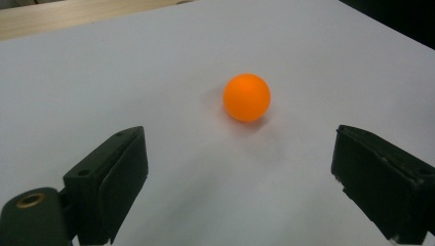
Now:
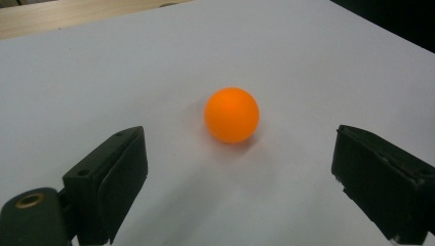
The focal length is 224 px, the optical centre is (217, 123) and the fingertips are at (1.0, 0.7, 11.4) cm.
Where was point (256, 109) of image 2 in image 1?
[268, 92]
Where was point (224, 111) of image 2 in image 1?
[241, 93]
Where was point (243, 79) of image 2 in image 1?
[255, 69]
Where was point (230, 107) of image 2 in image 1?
[246, 90]
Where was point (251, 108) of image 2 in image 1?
[264, 91]
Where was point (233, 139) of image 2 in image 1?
[248, 118]
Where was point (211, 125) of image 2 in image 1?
[229, 105]
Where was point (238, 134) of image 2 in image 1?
[253, 114]
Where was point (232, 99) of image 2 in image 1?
[247, 84]
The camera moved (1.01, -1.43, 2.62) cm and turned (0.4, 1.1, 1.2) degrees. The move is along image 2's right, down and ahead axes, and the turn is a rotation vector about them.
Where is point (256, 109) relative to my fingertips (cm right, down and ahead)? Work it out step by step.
In image 1: (268, 92)
Lens distortion: small
Corrected for the turn = (268, 92) rotated by (-0.4, -1.1, -1.2) degrees = (263, 93)
Disparity in y = 93 - 109 = -16 px
Pixels from centre = 93 - 123 = -30 px
Depth = (focal length · move down - pixels from centre · move ahead) / disparity = (224 · (-1.43) - (-30) · 2.62) / (-16) = (-320.32 - (-78.6)) / (-16) = -241.72 / (-16) = 15.1 cm
Right of the camera = (x - centre x) · depth / focal length = (256 - 217) · 15.1 / 224 = 2.6 cm
Down from the camera = (y - centre y) · depth / focal length = (109 - 123) · 15.1 / 224 = -0.9 cm
Offset = (right, down, depth) - fingertips = (2.6, -0.9, 15.1) - (1.0, 0.7, 11.4) = (1.6, -1.6, 3.7) cm
Is that point where the fingertips would close? no
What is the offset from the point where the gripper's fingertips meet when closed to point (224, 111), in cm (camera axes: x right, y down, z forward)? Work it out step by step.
In image 1: (241, 93)
Lens distortion: small
Corrected for the turn = (241, 93) rotated by (-0.4, -1.1, -1.2) degrees = (236, 94)
Disparity in y = 94 - 111 = -17 px
Pixels from centre = 94 - 123 = -29 px
Depth = (focal length · move down - pixels from centre · move ahead) / disparity = (224 · (-1.43) - (-29) · 2.62) / (-17) = (-320.32 - (-75.98)) / (-17) = -244.34 / (-17) = 14.4 cm
Right of the camera = (x - centre x) · depth / focal length = (224 - 217) · 14.4 / 224 = 0.5 cm
Down from the camera = (y - centre y) · depth / focal length = (111 - 123) · 14.4 / 224 = -0.8 cm
Offset = (right, down, depth) - fingertips = (0.5, -0.8, 14.4) - (1.0, 0.7, 11.4) = (-0.5, -1.5, 3.0) cm
Is that point where the fingertips would close? no
